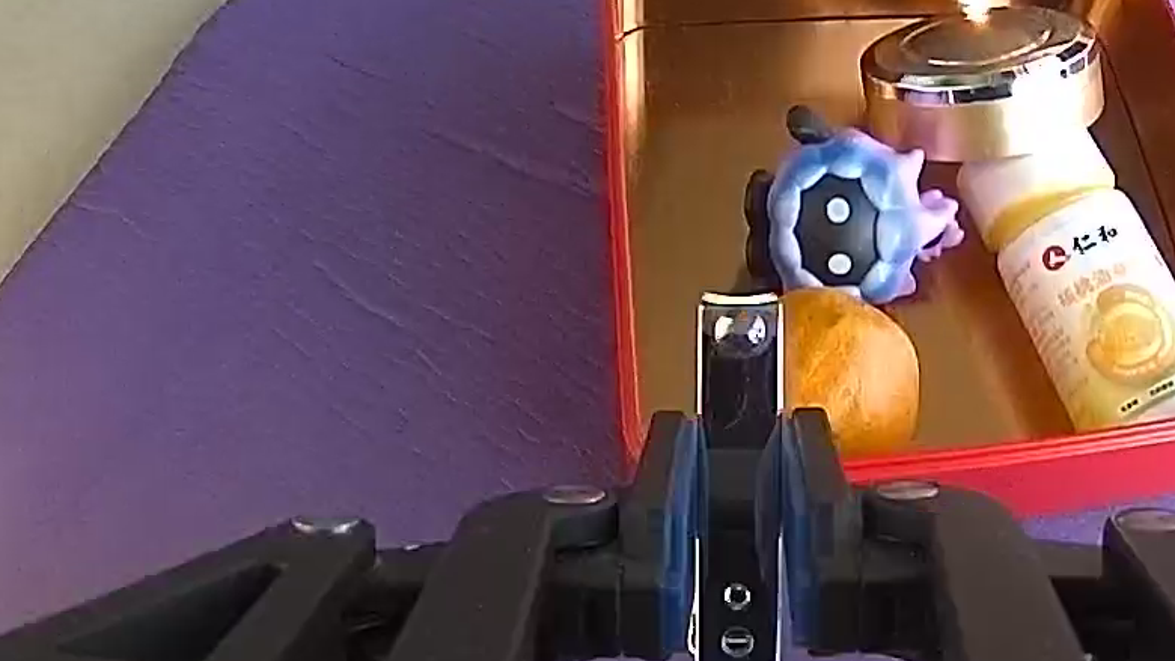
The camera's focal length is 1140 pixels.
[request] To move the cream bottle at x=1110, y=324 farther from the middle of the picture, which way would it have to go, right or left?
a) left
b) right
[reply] b) right
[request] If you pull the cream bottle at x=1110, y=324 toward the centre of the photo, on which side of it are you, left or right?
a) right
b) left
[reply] b) left
